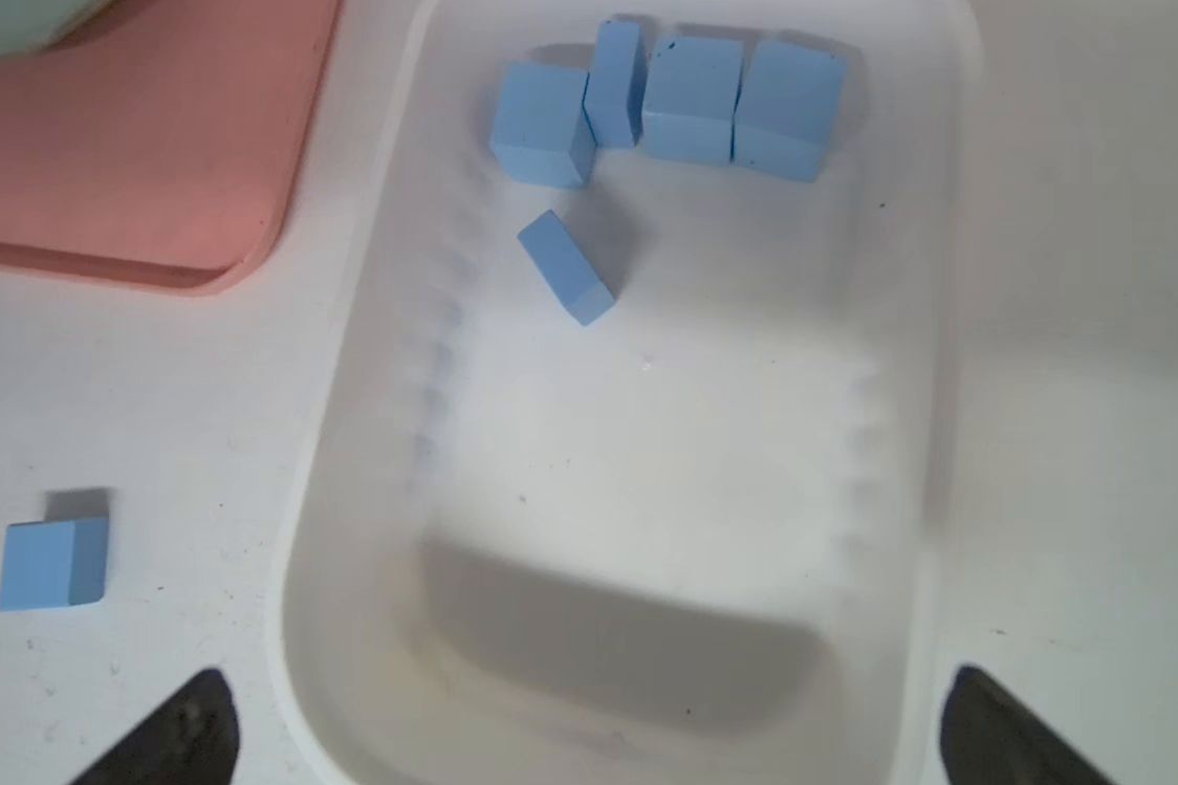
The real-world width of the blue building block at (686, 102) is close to three centimetres.
